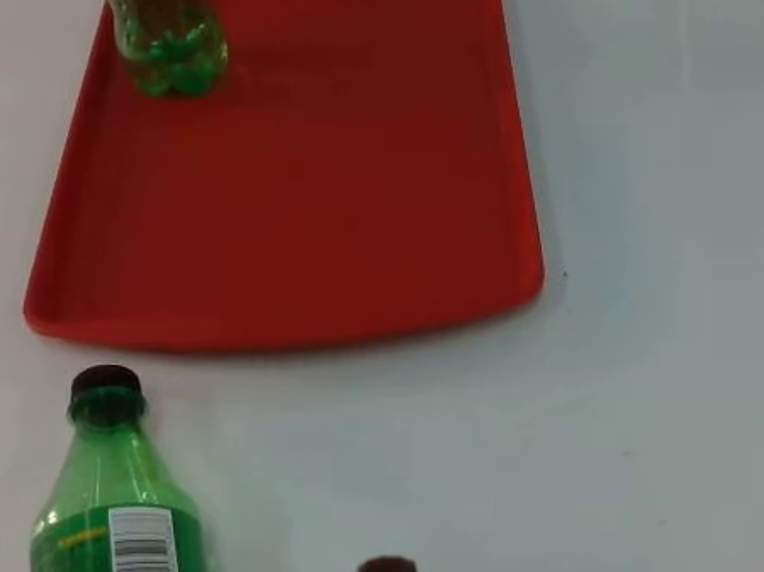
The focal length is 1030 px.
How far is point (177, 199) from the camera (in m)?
0.576
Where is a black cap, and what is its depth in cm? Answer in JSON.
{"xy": [95, 377], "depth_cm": 44.3}
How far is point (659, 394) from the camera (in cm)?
48.2
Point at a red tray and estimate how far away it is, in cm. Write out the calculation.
Pixel: (340, 196)
Opposite edges: (61, 162), (515, 97)
Size in pixels = sqrt((515 - 61)**2 + (162 - 97)**2) = 459 px
Real size ~ 26.1 cm
Depth = focal length * real size / size in pixels = 1030 * 26.1 / 459 = 58.6 cm
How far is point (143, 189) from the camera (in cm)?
58.3
